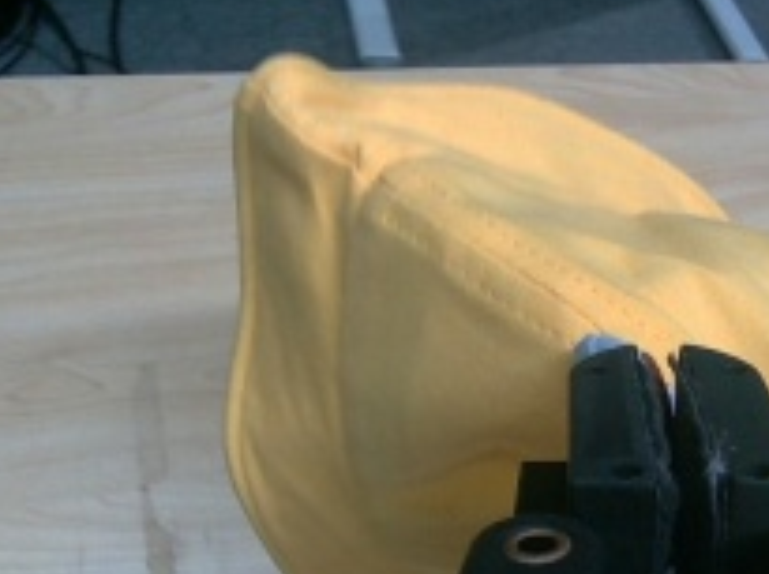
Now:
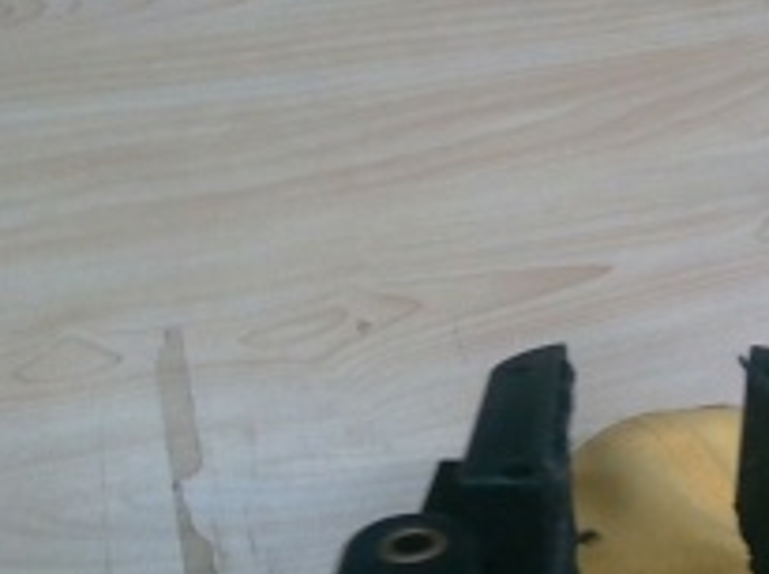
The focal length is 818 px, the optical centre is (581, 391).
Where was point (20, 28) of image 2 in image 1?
[32, 124]
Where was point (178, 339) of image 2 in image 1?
[152, 372]
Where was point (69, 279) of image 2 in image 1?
[61, 322]
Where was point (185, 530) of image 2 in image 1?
[149, 524]
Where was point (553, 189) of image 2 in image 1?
hidden
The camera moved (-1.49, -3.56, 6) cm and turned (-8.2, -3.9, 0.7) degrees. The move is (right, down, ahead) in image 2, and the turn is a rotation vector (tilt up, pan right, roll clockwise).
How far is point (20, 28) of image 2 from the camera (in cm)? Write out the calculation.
Match in image 1: (32, 124)
Lens distortion: small
Corrected for the turn = (32, 124) rotated by (8.2, 3.9, -0.7) degrees = (77, 9)
Shift in x = 77 - 20 = 57 px
Pixels from centre = 77 - 581 = -504 px
Depth = (focal length * move right - pixels from centre * move ahead) / shift = (818 * (-1.49) - (-504) * 6) / 57 = (-1218.82 - (-3024)) / 57 = 1805.18 / 57 = 31.7 cm
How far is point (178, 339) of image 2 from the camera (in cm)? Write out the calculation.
Match in image 1: (152, 372)
Lens distortion: small
Corrected for the turn = (152, 372) rotated by (8.2, 3.9, -0.7) degrees = (215, 261)
Shift in y = 261 - 339 = -78 px
Pixels from centre = 261 - 391 = -130 px
Depth = (focal length * move down - pixels from centre * move ahead) / shift = (818 * (-3.56) - (-130) * 6) / (-78) = (-2912.08 - (-780)) / (-78) = -2132.08 / (-78) = 27.3 cm
